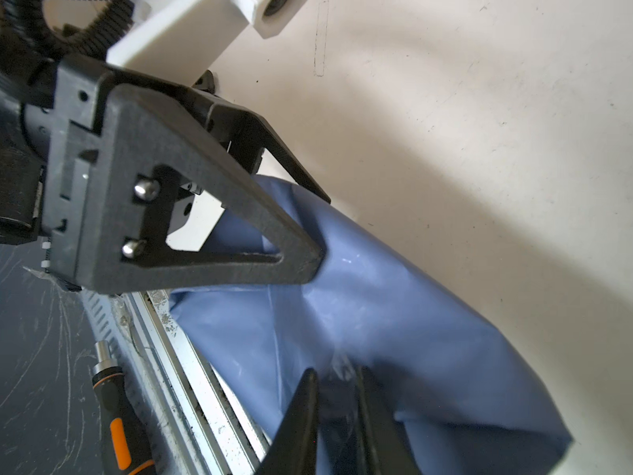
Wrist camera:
The camera is separated from point (x=22, y=322) by 40.6cm.
In the comparison between point (x=448, y=377) and point (x=613, y=131), the closer to the camera is point (x=448, y=377).
Along the camera's viewing axis, point (x=297, y=425) is 7.3cm out.
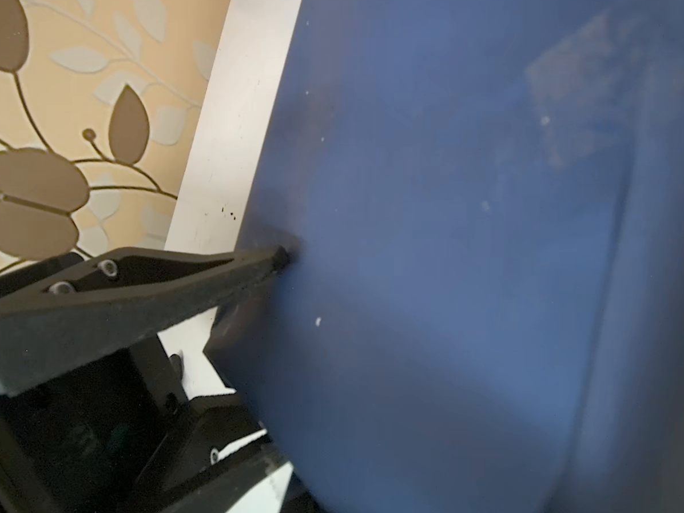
The camera is separated from point (x=486, y=248) by 6.6cm.
In the comparison between point (x=517, y=2) and point (x=118, y=267), the closer to the camera is point (x=517, y=2).
Along the camera's viewing axis, point (x=538, y=29) is 6.9cm out.
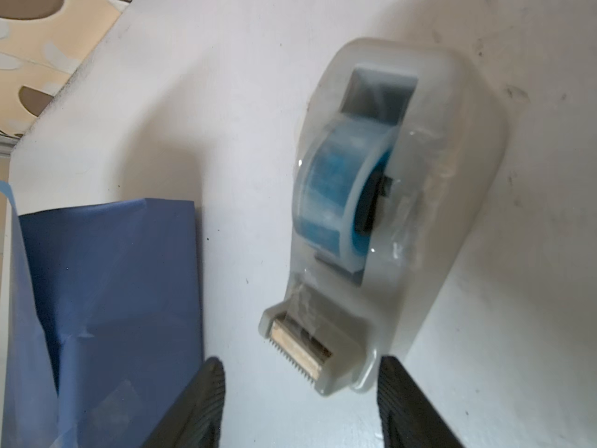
The camera is separated from point (x=567, y=287) by 10.1cm.
In the comparison between point (x=381, y=93) and point (x=294, y=355), the closer to the camera is point (x=381, y=93).
Along the camera's viewing axis, point (x=420, y=366) is 12.9cm out.
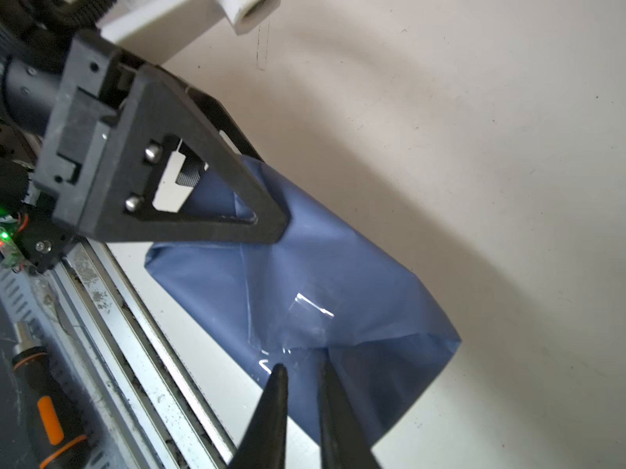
The camera is separated from point (x=191, y=308) by 12.5cm.
Along the camera's viewing axis, point (x=98, y=106) is 9.3cm out.
